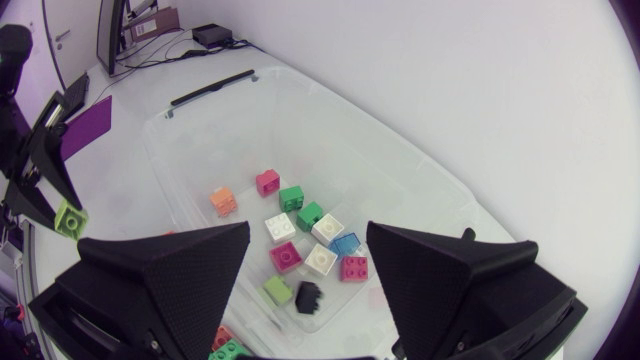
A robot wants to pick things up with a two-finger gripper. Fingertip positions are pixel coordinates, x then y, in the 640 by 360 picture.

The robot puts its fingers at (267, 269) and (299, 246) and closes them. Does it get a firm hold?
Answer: Yes

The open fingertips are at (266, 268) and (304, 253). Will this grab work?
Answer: Yes

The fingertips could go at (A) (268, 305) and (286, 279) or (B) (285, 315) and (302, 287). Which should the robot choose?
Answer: A

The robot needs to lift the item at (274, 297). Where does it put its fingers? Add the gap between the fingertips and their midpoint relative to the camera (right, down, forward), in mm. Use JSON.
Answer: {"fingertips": [[273, 309], [282, 276]], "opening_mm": 45, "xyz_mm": [-40, 153, 248]}

